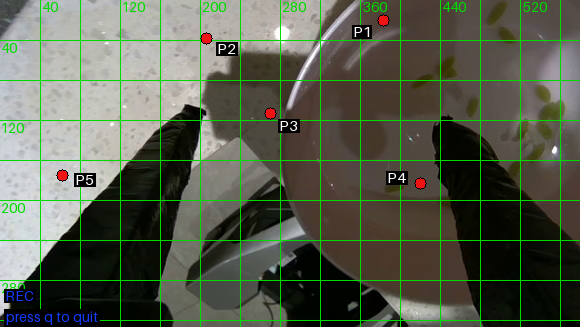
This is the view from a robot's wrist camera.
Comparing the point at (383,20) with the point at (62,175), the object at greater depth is the point at (62,175).
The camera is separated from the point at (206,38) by 14.1 cm.
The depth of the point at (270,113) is 15.5 cm.
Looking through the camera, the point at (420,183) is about 16.1 cm away.
